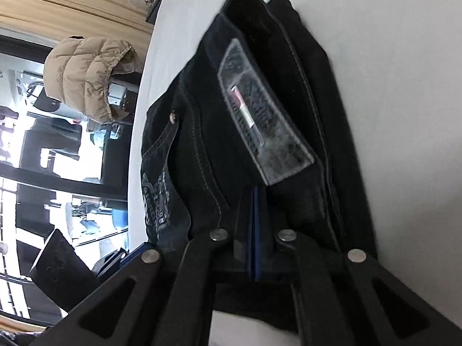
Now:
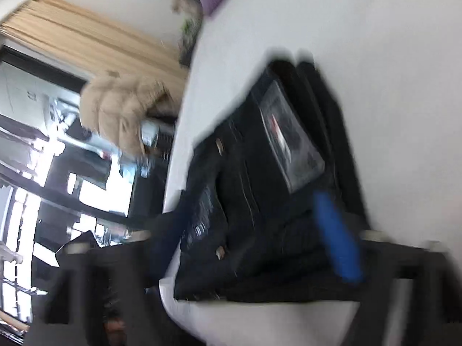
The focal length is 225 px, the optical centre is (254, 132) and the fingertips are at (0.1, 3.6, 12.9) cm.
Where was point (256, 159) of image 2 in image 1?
[217, 136]
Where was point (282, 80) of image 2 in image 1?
[246, 34]
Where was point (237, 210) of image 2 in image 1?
[200, 200]
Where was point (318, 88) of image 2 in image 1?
[298, 38]
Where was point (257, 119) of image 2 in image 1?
[214, 85]
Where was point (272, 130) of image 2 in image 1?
[234, 100]
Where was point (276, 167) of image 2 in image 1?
[243, 149]
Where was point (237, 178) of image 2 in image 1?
[195, 162]
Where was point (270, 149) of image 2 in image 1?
[233, 125]
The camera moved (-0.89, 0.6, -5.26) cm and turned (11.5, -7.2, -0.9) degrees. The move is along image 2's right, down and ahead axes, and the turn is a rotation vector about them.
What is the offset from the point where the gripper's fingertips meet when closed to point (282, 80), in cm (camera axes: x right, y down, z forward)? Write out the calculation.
In image 1: (246, 34)
Lens distortion: small
With the camera's turn undone = (246, 34) rotated by (-11.5, 7.2, 0.9) degrees = (275, 84)
Disparity in x = 275 - 282 = -7 px, too small to triangulate
Depth by eye ≈ 19.2 cm
Right of the camera = (x - centre x) · depth / focal length = (282 - 254) · 19.2 / 225 = 2.4 cm
Down from the camera = (y - centre y) · depth / focal length = (80 - 132) · 19.2 / 225 = -4.4 cm
Offset = (right, down, depth) - fingertips = (2.4, -4.4, 19.2) - (0.1, 3.6, 12.9) = (2.3, -8.0, 6.3) cm
Would the fingertips close on that exact spot? no
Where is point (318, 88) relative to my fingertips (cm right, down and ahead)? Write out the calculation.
In image 1: (298, 38)
Lens distortion: small
With the camera's turn undone = (298, 38) rotated by (-11.5, 7.2, 0.9) degrees = (326, 86)
Disparity in x = 326 - 318 = 8 px, too small to triangulate
Depth by eye ≈ 19.2 cm
Right of the camera ≈ 5.7 cm
Down from the camera ≈ -3.9 cm
Offset = (right, down, depth) - fingertips = (5.7, -3.9, 19.2) - (0.1, 3.6, 12.9) = (5.6, -7.5, 6.3) cm
Would the fingertips close on that exact spot? no
